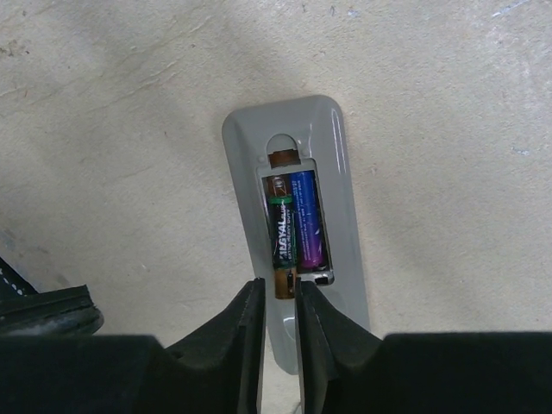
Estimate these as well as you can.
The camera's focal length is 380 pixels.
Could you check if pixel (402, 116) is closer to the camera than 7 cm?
Nope.

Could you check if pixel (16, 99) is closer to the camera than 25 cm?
Yep.

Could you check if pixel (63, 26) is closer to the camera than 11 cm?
Nope.

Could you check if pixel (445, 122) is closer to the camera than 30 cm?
Yep.

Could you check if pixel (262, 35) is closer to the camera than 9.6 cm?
Nope.

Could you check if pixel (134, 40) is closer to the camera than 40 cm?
Yep.

